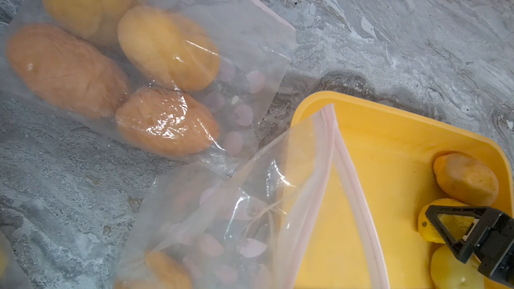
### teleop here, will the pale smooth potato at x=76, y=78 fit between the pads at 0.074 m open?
Yes

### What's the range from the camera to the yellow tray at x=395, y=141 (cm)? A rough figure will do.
Maybe 37 cm.

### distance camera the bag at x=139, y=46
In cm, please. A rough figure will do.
Roughly 20 cm from the viewpoint.

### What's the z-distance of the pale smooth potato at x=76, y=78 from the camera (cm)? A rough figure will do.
The camera is 20 cm from the pale smooth potato at x=76, y=78.

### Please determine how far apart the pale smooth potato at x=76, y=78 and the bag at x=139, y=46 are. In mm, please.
Straight line: 55 mm.

